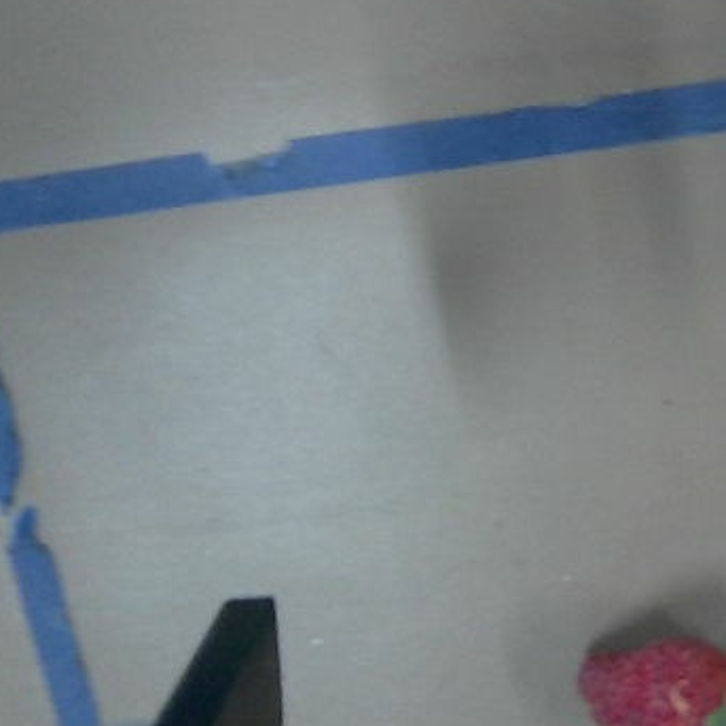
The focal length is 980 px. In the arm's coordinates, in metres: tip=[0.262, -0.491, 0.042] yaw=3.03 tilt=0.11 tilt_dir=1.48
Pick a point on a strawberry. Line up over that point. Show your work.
Strawberry: at (674, 703)
Where the gripper would land: (556, 492)
Offset right in the picture ≈ 0.022 m
Offset up in the picture ≈ -0.036 m
Picture right, in the arm's axes = (cos(yaw), sin(yaw)) = (cos(3.03), sin(3.03)) = (-0.994, 0.111)
Picture up, in the arm's axes = (-sin(yaw), cos(yaw)) = (-0.111, -0.994)
Move = offset right · picture right + offset up · picture up = 0.022 · (-0.994, 0.111) + (-0.036) · (-0.111, -0.994) = (-0.018, 0.038) m
Target = tip + move = (0.262, -0.491) + (-0.018, 0.038) = (0.244, -0.453) m
Length of the move = √((-0.018)² + 0.038²) = 0.042 m
Lined up before the move (within 0.02 m)? 0.042 ≥ 0.02, so no
